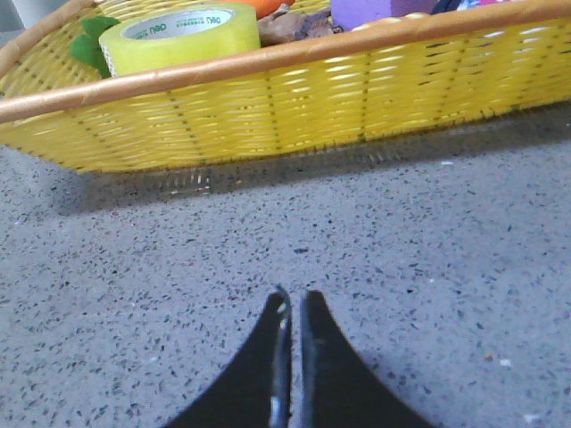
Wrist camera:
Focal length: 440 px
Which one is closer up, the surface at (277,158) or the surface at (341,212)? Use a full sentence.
The surface at (277,158) and the surface at (341,212) differ in depth, and the closer of them is the surface at (341,212).
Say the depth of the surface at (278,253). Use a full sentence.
The range from the camera to the surface at (278,253) is 19.5 centimetres.
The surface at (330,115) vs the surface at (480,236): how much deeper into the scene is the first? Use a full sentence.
Depth-wise, the surface at (330,115) exceeds the surface at (480,236) by 3.9 centimetres.
